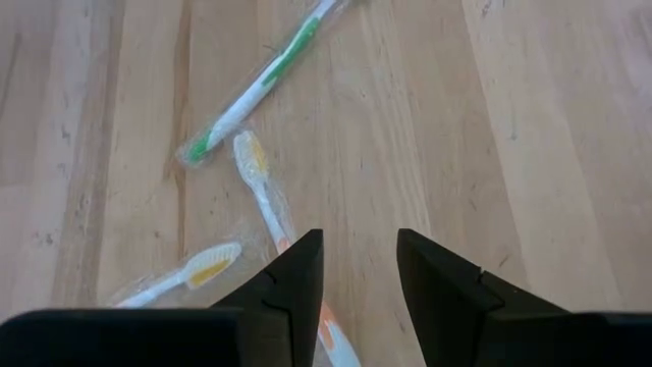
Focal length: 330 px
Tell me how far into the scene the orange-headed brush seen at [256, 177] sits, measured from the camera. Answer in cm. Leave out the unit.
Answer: 19.2
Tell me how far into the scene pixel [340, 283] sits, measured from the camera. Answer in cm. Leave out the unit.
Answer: 17.5
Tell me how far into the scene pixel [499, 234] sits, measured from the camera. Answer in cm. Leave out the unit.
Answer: 18.1
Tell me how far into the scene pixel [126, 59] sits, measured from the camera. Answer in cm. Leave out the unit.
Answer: 21.6
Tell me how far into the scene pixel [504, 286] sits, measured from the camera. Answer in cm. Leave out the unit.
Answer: 6.7
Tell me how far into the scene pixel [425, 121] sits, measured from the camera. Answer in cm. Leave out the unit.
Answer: 20.0
